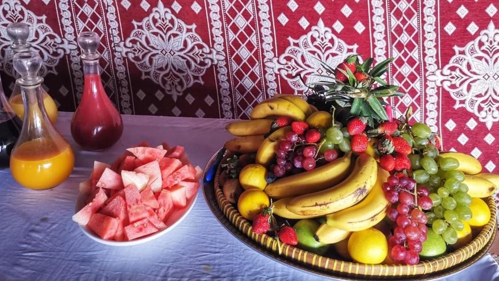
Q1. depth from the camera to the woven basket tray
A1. 1.26 metres.

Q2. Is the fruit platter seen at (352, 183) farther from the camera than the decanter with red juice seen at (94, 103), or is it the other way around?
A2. The decanter with red juice.

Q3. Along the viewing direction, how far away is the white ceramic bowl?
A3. 1.34 metres.

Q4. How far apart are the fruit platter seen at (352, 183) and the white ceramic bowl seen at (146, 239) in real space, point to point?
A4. 0.39 metres.

